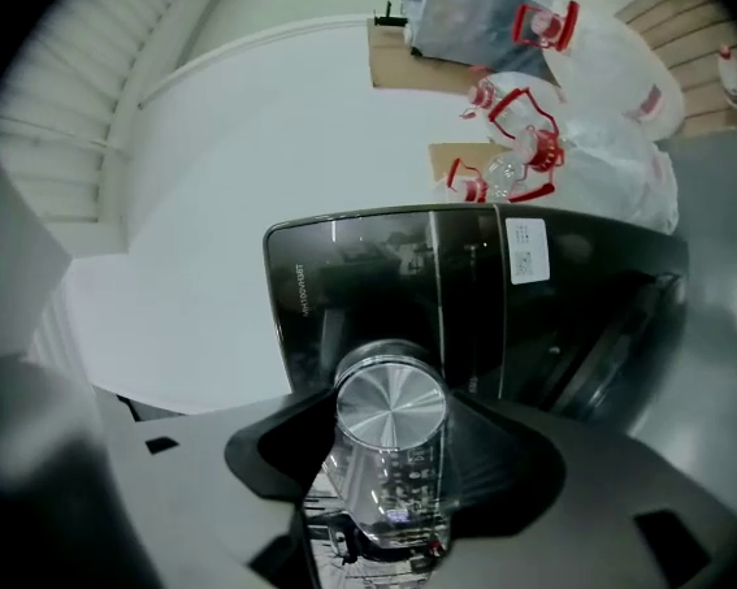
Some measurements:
<question>How far from the camera would you say pixel (368,226) is? I need it in centimeters. Return JSON.</question>
<answer>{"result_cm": 10.3}</answer>
<question>Where along the depth axis is the white label at (527,251), counting from the camera? I need it in centimeters. Return JSON.</question>
<answer>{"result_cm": 9.5}</answer>
<question>How big is the depth gap between pixel (467,164) and the round silver metal dial at (389,406)? I need it in centimeters. Return JSON.</question>
<answer>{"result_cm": 51.4}</answer>
<question>How far off is pixel (345,256) from whoever took this picture? I need it in centimeters. Return JSON.</question>
<answer>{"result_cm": 9.9}</answer>
<question>Find the real distance, not the image one, between the round silver metal dial at (389,406) and pixel (368,226). I need it in centimeters. Return JSON.</question>
<answer>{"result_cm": 9.3}</answer>
<question>i need the depth for pixel (429,353)
I need it in centimeters. Return JSON.</question>
<answer>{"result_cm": 9.8}</answer>
<question>Measure the white label at (527,251) to pixel (382,281), straight line. I need it in centimeters. Return JSON.</question>
<answer>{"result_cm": 9.0}</answer>
